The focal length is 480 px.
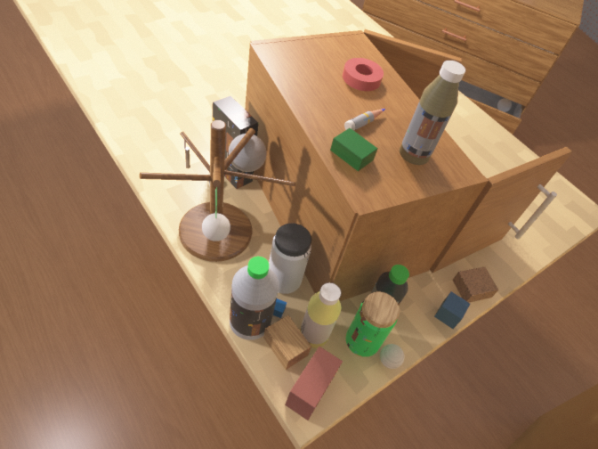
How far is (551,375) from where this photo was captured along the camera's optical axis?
1.67 metres

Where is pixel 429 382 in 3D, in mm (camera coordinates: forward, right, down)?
(1586, 434, 527)

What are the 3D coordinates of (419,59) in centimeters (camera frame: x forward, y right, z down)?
(94.9, 24.0, -32.9)

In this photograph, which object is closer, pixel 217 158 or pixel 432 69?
pixel 217 158

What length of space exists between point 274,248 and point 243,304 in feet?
0.36

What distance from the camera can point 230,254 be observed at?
869 millimetres

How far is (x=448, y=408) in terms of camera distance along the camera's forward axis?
5.057ft

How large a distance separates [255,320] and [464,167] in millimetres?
398

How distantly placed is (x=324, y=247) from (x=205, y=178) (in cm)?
22.1

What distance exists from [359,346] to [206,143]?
55.4cm

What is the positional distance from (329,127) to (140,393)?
3.543 feet

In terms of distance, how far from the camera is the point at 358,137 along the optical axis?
27.71 inches

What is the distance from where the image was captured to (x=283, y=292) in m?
0.84

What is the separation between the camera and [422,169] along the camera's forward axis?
0.72 m

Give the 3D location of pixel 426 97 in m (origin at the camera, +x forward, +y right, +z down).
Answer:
(0.647, 0.173, -0.172)

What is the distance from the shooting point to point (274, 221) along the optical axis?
94.8 cm

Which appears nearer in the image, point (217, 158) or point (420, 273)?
point (217, 158)

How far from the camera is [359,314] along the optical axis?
28.98 inches

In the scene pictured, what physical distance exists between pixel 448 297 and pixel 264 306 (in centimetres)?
34.7

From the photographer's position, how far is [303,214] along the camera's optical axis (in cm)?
82.0
